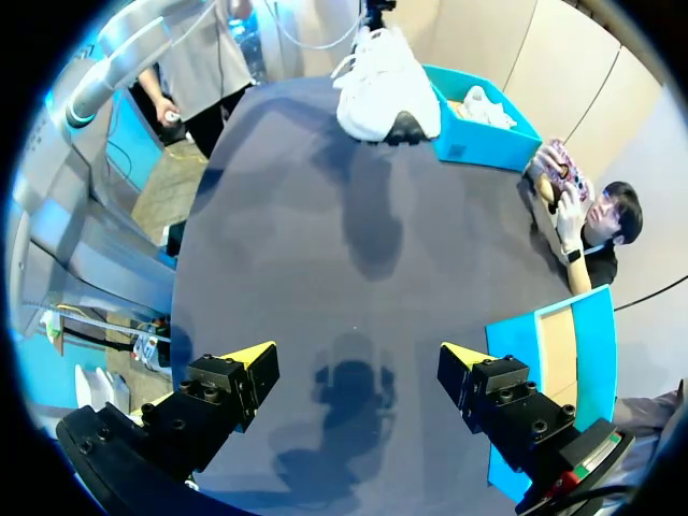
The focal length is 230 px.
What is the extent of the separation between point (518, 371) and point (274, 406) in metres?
0.384

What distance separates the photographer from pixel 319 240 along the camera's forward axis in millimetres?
424

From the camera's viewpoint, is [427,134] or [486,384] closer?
[486,384]

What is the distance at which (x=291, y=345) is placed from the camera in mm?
356

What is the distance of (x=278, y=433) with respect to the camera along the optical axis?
29.6 centimetres

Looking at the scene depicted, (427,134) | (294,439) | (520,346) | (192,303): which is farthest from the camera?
(192,303)

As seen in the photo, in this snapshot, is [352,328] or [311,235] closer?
[352,328]

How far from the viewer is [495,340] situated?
1.098ft

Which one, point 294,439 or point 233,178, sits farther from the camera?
point 233,178

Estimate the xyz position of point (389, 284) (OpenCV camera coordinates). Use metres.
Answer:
(0.054, 0.035, 0.398)

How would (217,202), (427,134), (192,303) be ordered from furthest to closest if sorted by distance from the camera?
(217,202), (192,303), (427,134)

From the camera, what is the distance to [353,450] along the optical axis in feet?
0.955

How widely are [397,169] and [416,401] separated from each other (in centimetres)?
48.6

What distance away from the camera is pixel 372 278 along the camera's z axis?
40.0cm

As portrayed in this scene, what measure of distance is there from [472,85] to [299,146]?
0.669 meters

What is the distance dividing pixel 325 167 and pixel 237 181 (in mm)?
226

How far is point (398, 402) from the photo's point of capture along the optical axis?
326 millimetres

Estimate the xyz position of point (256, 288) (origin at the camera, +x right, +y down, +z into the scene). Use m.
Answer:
(-0.191, 0.045, 0.388)

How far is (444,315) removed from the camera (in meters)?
0.380

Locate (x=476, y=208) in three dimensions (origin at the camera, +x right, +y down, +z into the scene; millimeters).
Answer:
(272, -131, 464)

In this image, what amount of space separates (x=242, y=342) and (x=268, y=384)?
318 millimetres

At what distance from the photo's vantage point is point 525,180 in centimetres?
51.6

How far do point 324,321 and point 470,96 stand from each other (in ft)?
2.573
